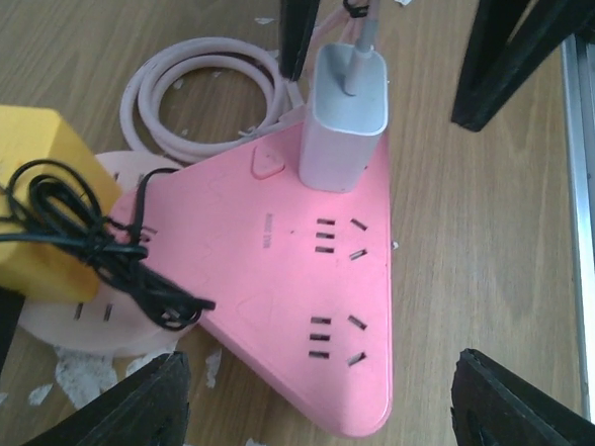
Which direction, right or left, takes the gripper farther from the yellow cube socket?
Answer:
right
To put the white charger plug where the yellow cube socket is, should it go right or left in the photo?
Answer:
left
